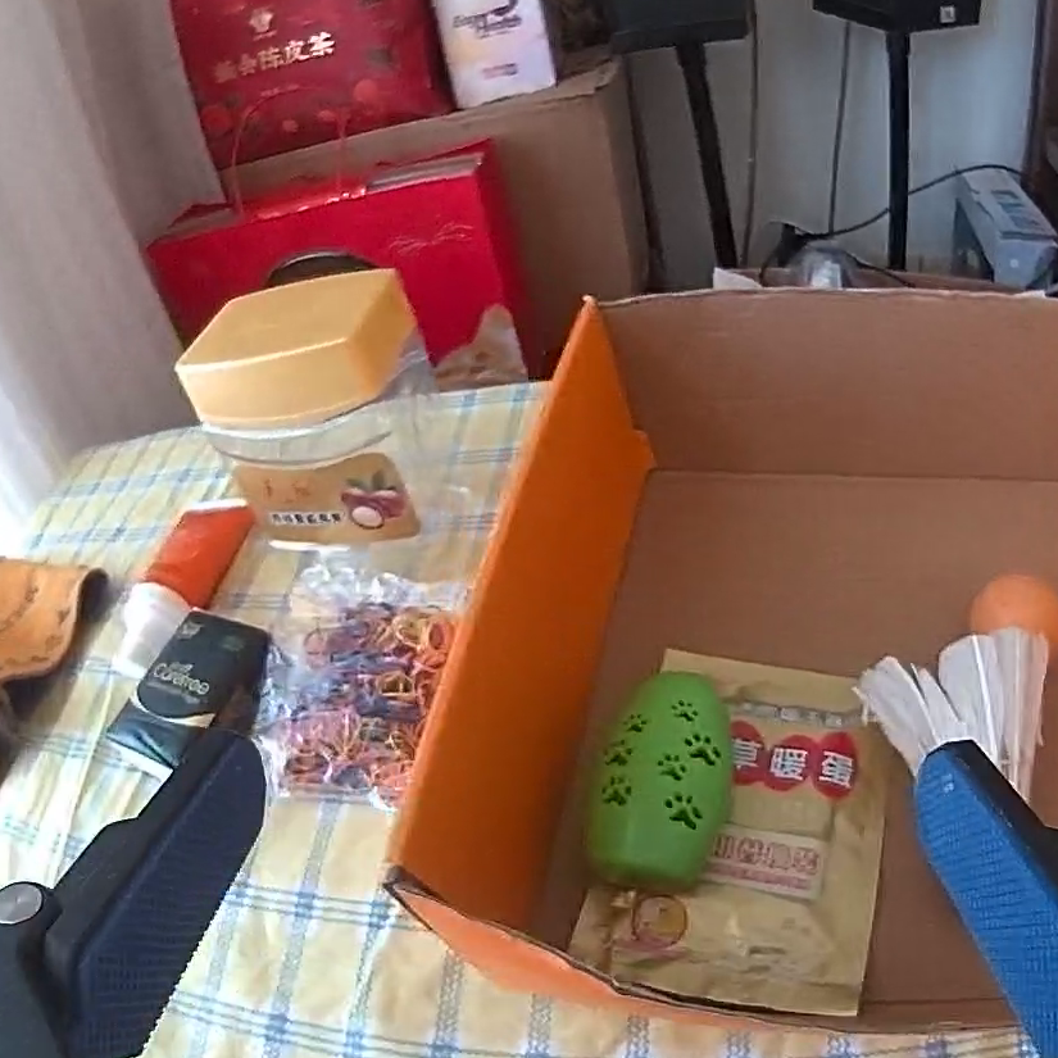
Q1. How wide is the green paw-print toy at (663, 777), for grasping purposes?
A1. 4.0 centimetres

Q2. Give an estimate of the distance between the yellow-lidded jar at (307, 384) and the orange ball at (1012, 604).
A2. 26.4 centimetres

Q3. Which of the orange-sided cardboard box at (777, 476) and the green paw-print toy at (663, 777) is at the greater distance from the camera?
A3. the orange-sided cardboard box

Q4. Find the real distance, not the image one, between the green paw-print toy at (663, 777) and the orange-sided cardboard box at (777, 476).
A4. 17.6 centimetres

